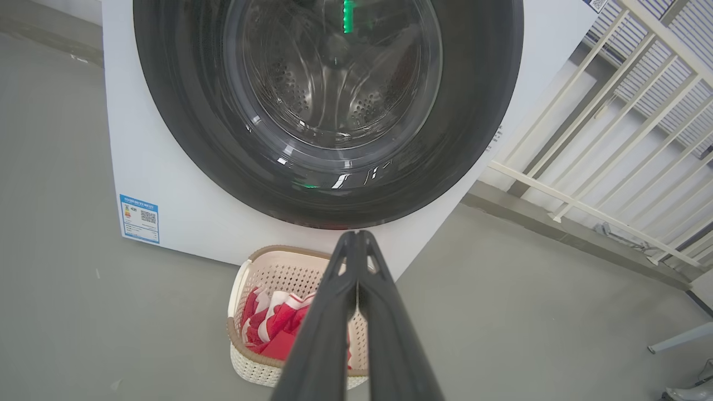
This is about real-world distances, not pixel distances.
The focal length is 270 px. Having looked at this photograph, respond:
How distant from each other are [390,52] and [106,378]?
635mm

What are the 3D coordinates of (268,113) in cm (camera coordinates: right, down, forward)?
(-14.4, -16.1, 43.2)

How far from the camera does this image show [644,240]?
170.0cm

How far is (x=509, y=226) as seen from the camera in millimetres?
1552

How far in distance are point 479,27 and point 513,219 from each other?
1481mm

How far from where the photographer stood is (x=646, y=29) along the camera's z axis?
1.077 meters

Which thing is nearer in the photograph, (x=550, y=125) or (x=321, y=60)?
(x=321, y=60)

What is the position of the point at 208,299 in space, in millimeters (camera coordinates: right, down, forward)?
(-295, 171, 522)

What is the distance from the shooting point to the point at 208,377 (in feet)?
1.417

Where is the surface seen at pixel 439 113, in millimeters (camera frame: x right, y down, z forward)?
(129, -158, 425)

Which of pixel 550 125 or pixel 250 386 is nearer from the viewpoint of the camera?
pixel 250 386

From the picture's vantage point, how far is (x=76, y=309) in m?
0.402

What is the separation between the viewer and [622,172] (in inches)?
58.90

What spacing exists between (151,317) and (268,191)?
298 mm

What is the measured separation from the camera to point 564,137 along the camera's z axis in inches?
54.13

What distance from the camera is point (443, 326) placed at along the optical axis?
2.639 ft

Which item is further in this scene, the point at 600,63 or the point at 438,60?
the point at 600,63

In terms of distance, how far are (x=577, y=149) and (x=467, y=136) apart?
1482mm

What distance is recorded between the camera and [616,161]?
55.97 inches

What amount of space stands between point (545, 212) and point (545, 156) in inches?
15.85

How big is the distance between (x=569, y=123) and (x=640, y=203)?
2.609ft
